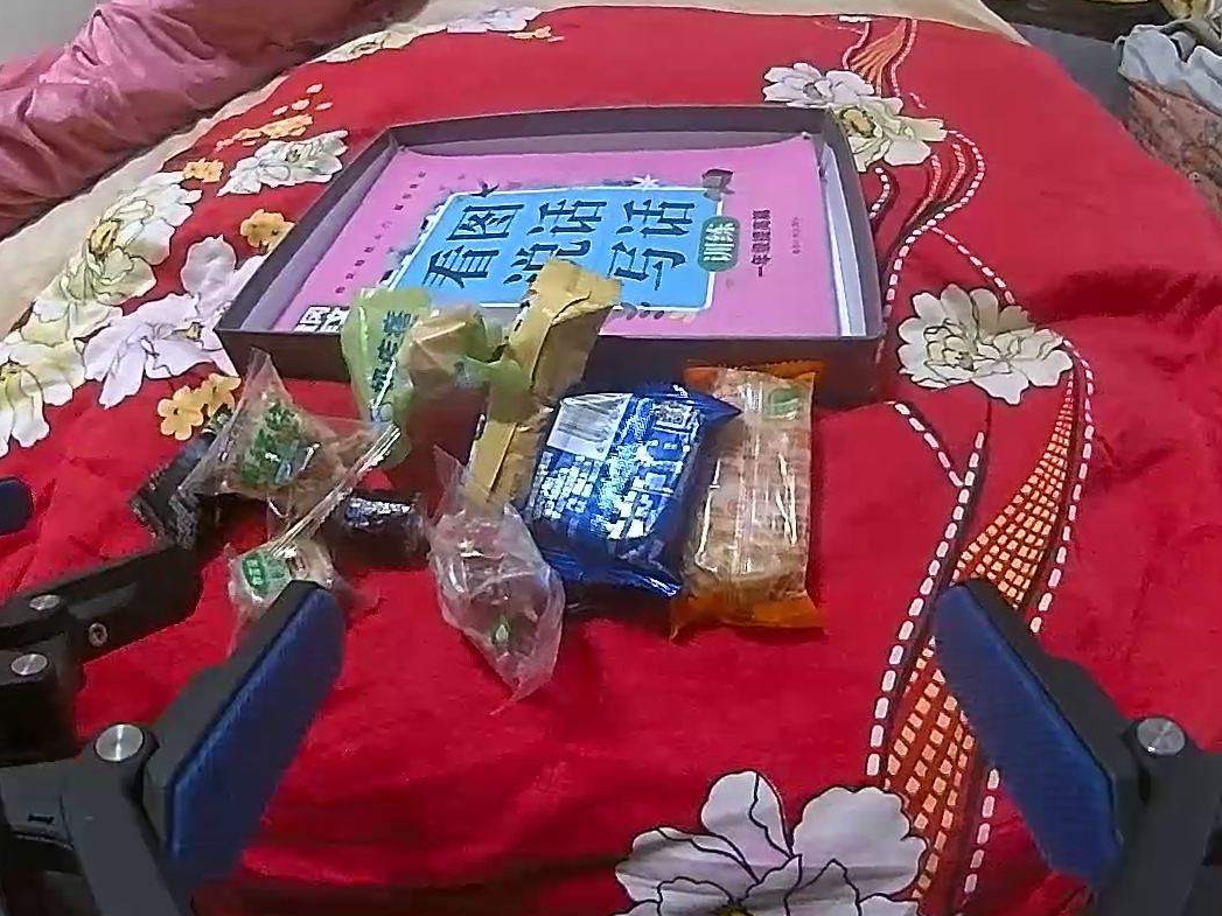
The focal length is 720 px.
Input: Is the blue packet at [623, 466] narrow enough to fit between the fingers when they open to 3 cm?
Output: No.
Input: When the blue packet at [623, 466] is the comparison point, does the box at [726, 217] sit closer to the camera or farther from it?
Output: farther
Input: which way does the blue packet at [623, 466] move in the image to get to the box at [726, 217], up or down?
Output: up
